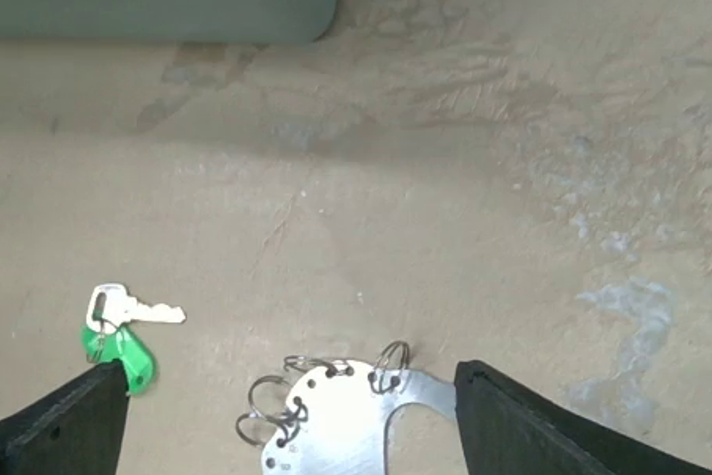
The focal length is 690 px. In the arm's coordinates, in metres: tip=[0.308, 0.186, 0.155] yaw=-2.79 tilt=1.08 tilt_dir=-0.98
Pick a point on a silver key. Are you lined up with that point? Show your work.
Silver key: pixel (118, 309)
Going straight down, the gripper lands at: (432, 381)
Error right in the picture ≈ -0.150 m
Error up in the picture ≈ 0.036 m
Picture right, in the arm's axes = (cos(yaw), sin(yaw)) = (cos(-2.79), sin(-2.79)) = (-0.939, -0.344)
Picture up, in the arm's axes = (-sin(yaw), cos(yaw)) = (0.344, -0.939)
Move = error right * picture right + error up * picture up = -0.150 * (-0.939, -0.344) + 0.036 * (0.344, -0.939) = (0.153, 0.018) m
Goal = tip + move = (0.308, 0.186) + (0.153, 0.018) = (0.461, 0.204) m
Distance to move = sqrt(0.153^2 + 0.018^2) = 0.154 m
Lined up (within 0.02 m)? 0.154 >= 0.02, so no
